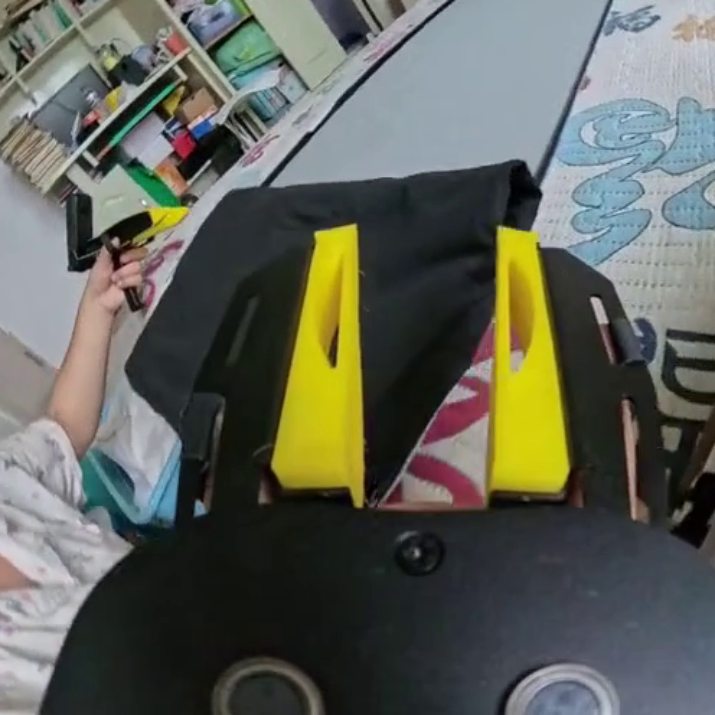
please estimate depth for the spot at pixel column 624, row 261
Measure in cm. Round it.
approx. 19 centimeters

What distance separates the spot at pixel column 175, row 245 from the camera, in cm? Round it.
approx. 76 centimeters

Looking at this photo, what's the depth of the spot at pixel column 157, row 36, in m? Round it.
approx. 1.79 meters

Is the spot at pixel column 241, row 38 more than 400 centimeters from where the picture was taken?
no

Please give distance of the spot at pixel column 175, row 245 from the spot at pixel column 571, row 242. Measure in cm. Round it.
approx. 75 centimeters

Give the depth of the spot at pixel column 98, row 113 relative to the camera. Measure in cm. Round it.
approx. 179 centimeters

